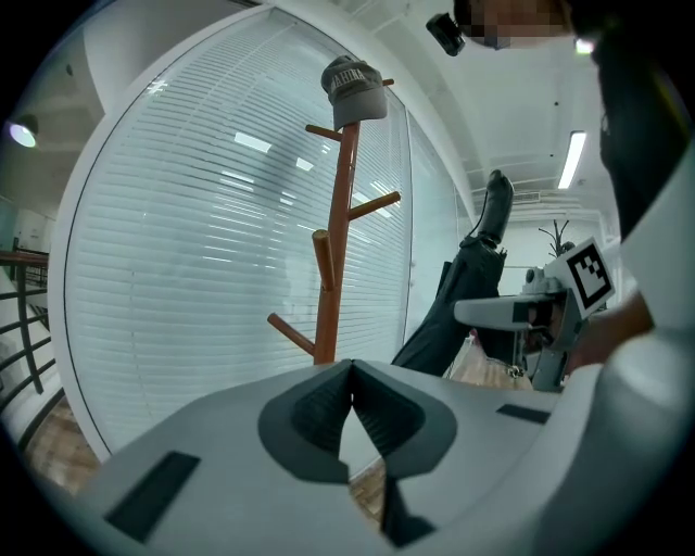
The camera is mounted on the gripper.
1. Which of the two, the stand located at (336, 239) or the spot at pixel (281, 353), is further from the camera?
the spot at pixel (281, 353)
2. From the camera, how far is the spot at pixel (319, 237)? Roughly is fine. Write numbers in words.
fifteen centimetres
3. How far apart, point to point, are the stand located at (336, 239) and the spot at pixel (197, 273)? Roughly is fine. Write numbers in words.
twenty-eight centimetres
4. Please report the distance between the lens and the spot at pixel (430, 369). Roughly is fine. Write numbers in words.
seventeen centimetres
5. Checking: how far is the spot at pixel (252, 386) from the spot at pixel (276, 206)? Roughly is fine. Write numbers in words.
thirty-nine centimetres
